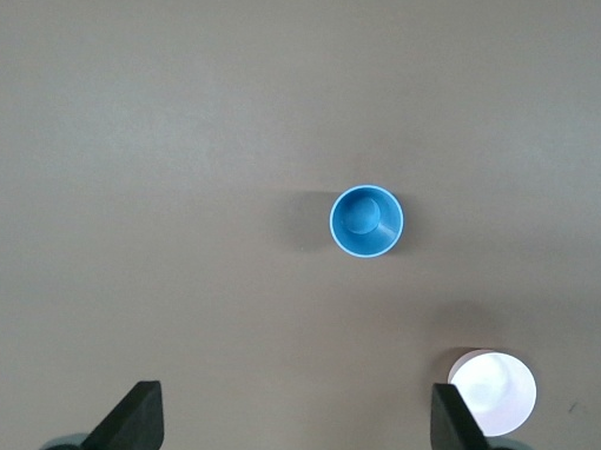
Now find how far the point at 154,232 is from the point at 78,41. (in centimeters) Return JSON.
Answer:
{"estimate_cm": 27.0}
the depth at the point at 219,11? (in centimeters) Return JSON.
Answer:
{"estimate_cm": 60.8}
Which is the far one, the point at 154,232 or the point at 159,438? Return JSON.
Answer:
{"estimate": "point at 154,232"}
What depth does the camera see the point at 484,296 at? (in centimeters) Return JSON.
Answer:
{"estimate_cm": 62.1}
